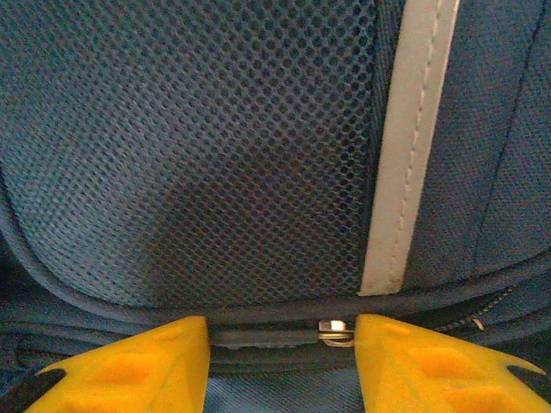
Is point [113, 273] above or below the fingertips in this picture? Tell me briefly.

In the picture, point [113, 273] is above the fingertips.

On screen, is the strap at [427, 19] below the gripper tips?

No.

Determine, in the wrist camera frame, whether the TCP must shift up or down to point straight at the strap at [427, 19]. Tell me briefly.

Up, in its own frame.

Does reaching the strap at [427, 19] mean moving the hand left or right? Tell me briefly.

Right, judging by the image.

